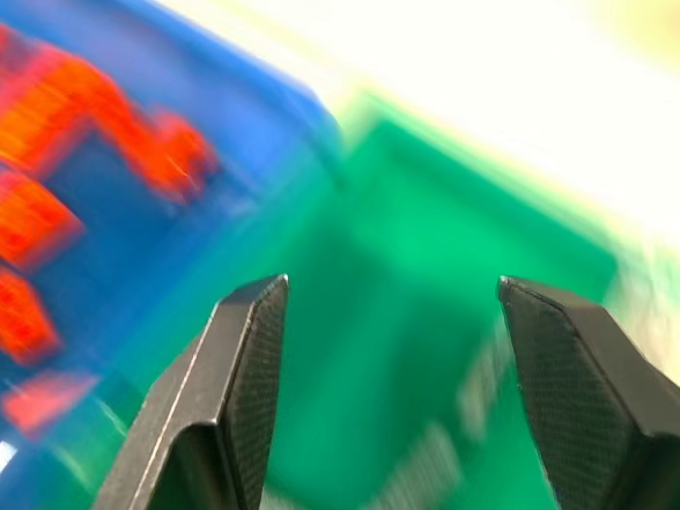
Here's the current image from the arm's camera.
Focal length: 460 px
[INFO] depth reading for pixel (540, 397): 3.3 inches
[INFO] pixel (100, 134) distance to camera: 8.4 inches
[INFO] pixel (540, 397) → pixel (427, 496) length: 4.2 inches
[INFO] measured depth of pixel (427, 496): 6.7 inches
